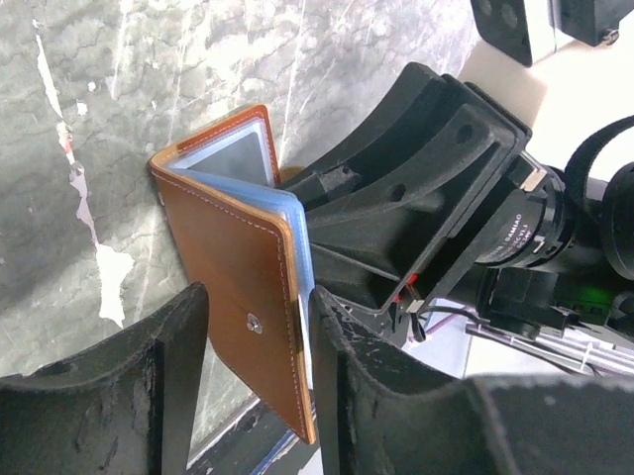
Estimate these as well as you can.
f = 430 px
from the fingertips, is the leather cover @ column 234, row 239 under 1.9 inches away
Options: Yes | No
Yes
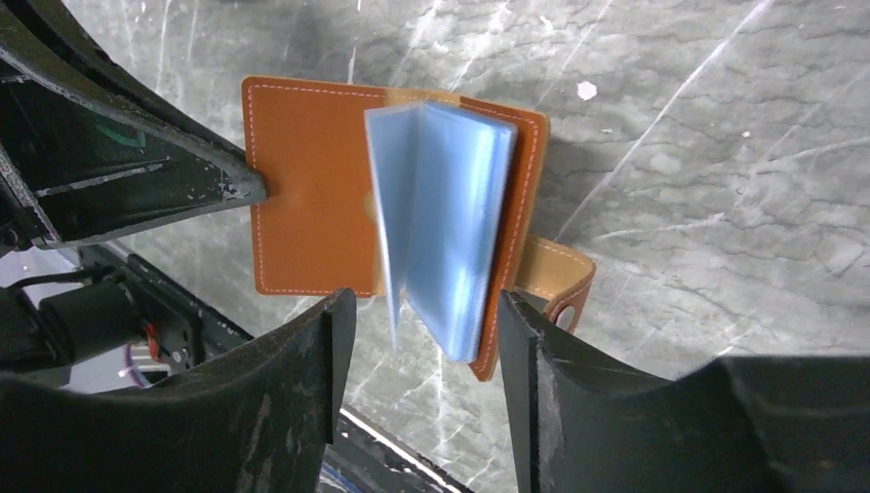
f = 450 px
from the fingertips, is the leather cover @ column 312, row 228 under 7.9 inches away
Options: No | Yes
Yes
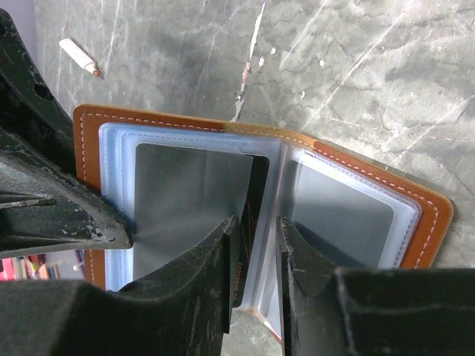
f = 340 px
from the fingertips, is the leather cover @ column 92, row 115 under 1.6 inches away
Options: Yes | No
No
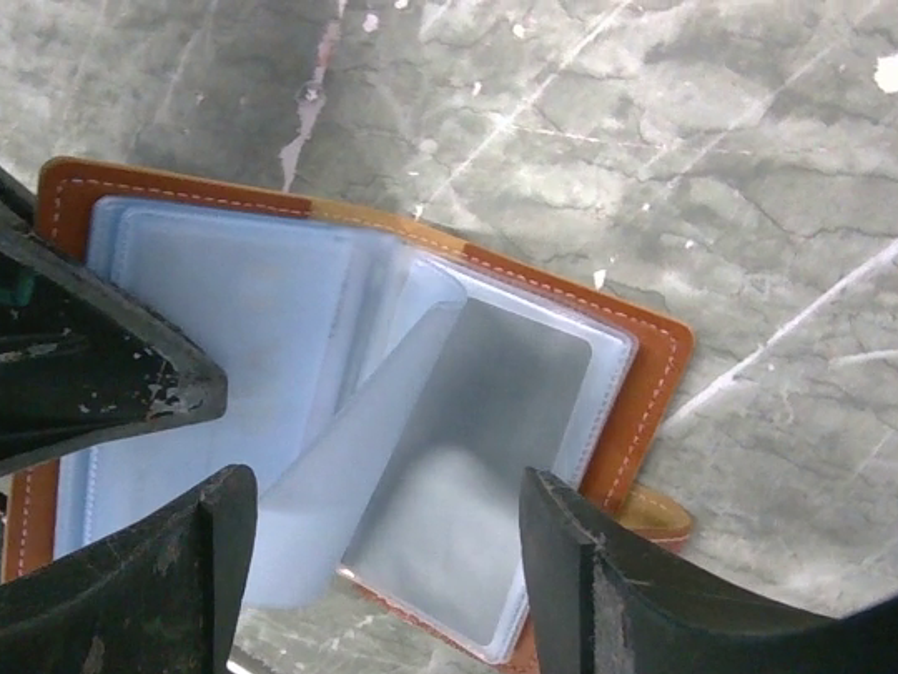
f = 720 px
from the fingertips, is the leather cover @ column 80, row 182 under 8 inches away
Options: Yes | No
Yes
